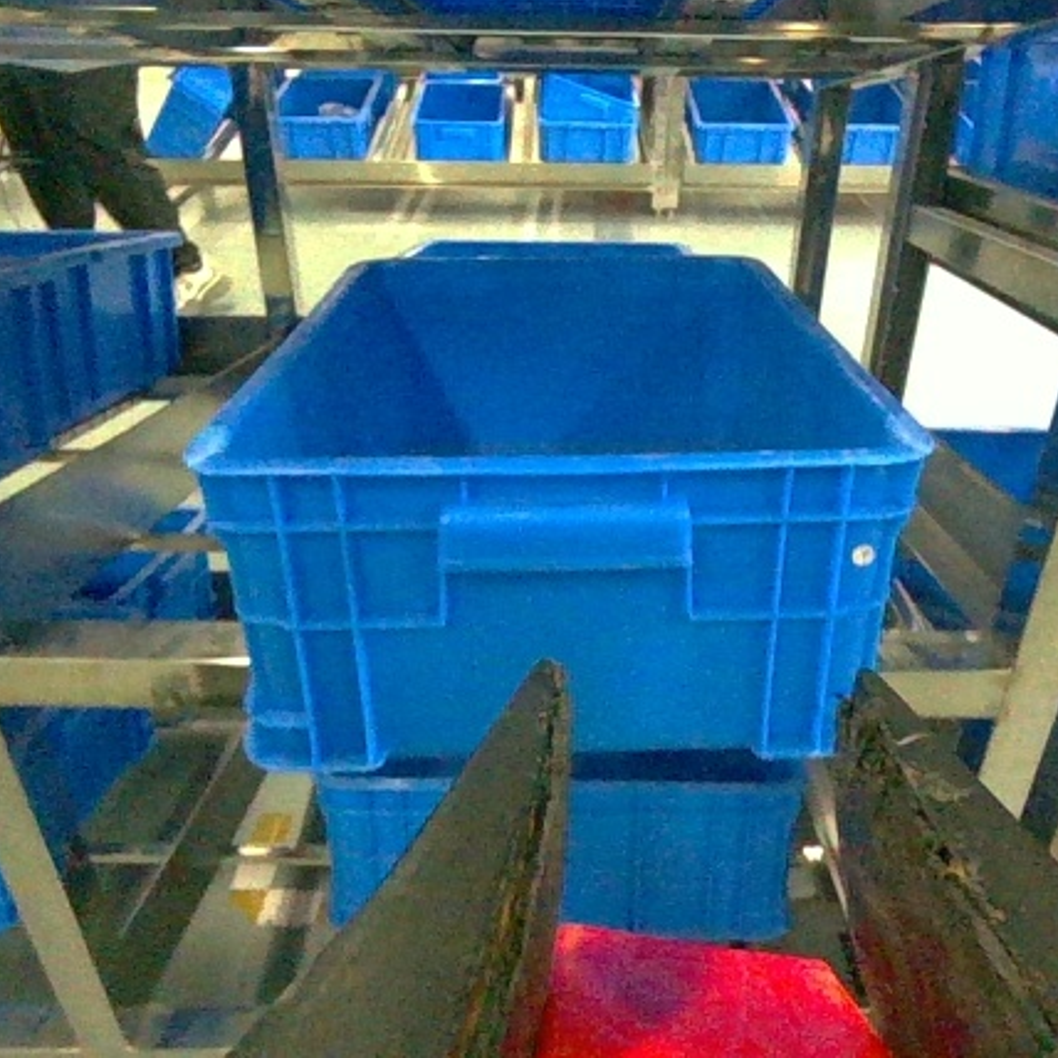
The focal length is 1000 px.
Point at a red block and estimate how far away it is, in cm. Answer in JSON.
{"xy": [683, 994], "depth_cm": 8.4}
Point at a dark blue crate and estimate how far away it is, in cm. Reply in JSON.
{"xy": [562, 515], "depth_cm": 41.1}
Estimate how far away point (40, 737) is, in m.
0.67
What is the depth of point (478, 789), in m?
0.08
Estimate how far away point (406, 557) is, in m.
0.42
